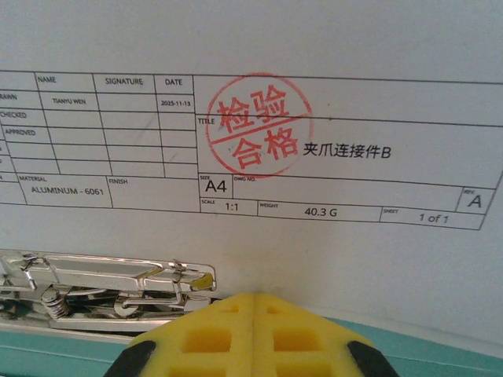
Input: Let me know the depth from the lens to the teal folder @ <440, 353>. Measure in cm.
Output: 9.6 centimetres.
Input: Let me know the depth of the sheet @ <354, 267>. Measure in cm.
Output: 8.7 centimetres.
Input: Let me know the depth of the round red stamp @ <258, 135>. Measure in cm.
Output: 7.3 centimetres.
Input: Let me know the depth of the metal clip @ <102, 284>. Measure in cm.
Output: 9.8 centimetres.
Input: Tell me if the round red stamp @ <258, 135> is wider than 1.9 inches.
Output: No.
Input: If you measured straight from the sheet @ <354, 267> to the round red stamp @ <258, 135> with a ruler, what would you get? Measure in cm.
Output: 4.6 centimetres.
